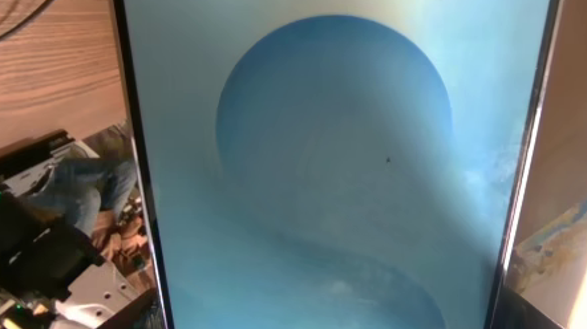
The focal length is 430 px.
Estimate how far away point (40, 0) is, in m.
0.325
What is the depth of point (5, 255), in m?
0.454
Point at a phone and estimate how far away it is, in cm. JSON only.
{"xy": [335, 37], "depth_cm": 7.0}
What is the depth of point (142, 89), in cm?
7.2
